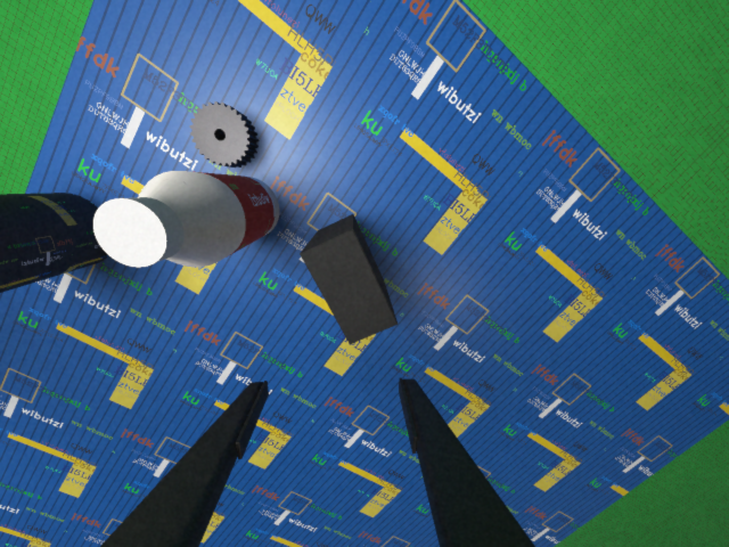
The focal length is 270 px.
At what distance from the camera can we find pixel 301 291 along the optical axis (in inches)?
10.95

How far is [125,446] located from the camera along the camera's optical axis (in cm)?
33.2

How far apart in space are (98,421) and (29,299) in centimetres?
15.8

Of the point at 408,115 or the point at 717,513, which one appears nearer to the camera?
the point at 408,115

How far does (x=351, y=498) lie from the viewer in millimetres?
377

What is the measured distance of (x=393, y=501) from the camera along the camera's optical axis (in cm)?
38.3

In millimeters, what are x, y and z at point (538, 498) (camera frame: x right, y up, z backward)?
(253, -328, -392)

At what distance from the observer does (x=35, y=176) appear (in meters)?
0.23

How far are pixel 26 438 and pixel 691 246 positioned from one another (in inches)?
30.68

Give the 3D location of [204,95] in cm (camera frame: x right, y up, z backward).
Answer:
(-13.2, 14.7, -22.2)

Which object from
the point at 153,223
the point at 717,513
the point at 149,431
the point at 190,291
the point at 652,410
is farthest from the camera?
the point at 717,513

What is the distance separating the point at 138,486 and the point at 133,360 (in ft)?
0.65

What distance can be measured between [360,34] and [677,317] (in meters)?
0.44

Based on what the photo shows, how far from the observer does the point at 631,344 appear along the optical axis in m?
0.32

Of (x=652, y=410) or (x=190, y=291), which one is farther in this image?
(x=652, y=410)

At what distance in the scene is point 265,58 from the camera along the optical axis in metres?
0.22

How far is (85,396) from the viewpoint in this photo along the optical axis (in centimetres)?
30.8

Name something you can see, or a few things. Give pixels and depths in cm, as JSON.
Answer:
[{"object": "bottle", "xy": [187, 219], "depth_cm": 13.4}, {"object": "gear", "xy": [213, 135], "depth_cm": 21.1}, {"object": "box", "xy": [350, 279], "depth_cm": 17.6}]
